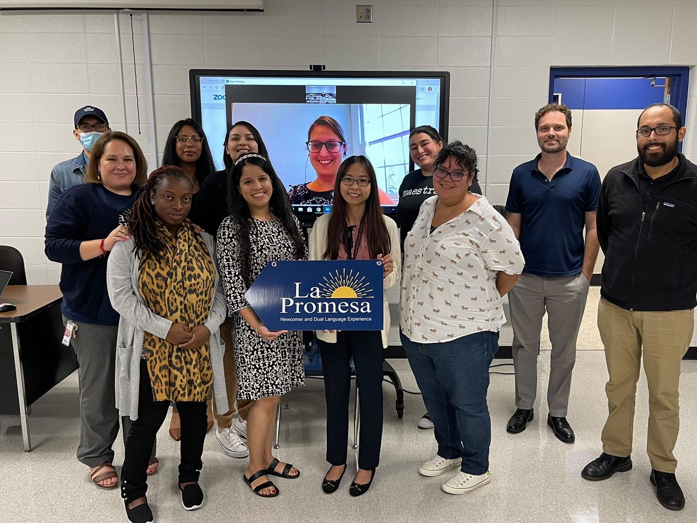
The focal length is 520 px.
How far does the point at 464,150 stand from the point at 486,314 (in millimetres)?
679

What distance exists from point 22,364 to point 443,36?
11.4ft

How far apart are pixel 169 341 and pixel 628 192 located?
211 centimetres

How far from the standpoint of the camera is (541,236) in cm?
280

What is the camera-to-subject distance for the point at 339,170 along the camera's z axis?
87.0 inches

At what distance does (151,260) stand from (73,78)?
104 inches

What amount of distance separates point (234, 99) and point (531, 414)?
9.10ft

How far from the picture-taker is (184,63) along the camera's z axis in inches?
156

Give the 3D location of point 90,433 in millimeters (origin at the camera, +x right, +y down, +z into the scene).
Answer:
(-1233, 826, 2541)

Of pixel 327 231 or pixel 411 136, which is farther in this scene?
pixel 411 136

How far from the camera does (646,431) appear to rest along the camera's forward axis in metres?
2.99

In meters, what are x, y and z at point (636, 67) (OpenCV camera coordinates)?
(2.19, -1.47, 3.93)

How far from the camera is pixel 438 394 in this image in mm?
2446

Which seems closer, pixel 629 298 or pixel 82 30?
pixel 629 298

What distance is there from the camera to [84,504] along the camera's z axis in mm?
2409

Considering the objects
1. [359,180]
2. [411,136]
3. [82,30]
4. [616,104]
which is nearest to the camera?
[359,180]

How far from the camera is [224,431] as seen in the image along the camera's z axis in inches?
114

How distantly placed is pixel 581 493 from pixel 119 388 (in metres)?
2.13

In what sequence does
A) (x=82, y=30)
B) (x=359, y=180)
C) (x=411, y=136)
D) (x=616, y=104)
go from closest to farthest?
(x=359, y=180) → (x=411, y=136) → (x=82, y=30) → (x=616, y=104)

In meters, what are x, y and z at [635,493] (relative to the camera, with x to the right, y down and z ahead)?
(1.35, 1.09, 2.38)

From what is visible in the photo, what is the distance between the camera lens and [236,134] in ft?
9.02

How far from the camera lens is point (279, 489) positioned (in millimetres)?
2487

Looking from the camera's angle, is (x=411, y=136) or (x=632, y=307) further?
(x=411, y=136)
